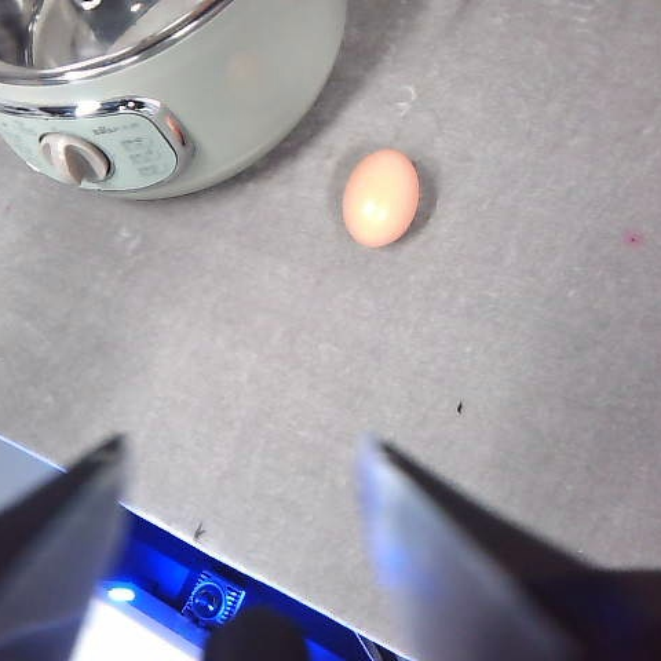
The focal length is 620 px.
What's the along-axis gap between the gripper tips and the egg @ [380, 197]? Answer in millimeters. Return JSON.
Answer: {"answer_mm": 238}
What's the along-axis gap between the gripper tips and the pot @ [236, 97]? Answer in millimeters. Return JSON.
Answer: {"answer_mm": 248}
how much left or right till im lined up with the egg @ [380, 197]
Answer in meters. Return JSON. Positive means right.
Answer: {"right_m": 0.076}
